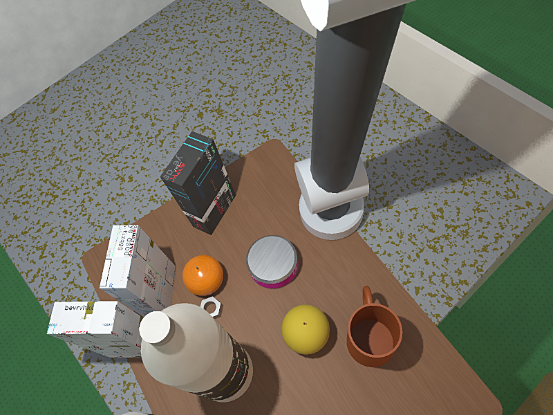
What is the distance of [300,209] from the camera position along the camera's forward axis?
78.2cm

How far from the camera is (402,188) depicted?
81.5 cm

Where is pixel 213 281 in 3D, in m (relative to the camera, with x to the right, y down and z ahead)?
(-0.101, 0.117, 0.724)

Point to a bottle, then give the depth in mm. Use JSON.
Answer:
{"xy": [194, 353], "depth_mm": 467}

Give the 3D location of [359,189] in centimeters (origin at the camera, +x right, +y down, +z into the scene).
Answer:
(12.4, -2.6, 68.0)

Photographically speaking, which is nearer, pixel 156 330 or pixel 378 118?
pixel 156 330

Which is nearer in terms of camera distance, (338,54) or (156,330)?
(338,54)

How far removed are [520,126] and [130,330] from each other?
67.0 cm

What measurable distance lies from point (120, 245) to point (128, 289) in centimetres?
6.3

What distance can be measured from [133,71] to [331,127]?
702 millimetres

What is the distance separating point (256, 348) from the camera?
0.72m

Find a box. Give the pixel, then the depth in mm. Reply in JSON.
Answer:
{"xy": [137, 271], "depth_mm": 636}

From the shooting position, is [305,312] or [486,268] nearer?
[305,312]

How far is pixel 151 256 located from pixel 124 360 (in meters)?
0.18

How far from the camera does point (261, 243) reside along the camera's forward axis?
75.9cm

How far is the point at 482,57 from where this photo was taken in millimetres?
1837

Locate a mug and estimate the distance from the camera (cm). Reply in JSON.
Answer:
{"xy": [373, 333], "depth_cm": 70.3}

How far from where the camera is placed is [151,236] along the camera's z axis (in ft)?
2.72

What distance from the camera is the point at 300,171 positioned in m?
0.67

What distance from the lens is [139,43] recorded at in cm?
106.3
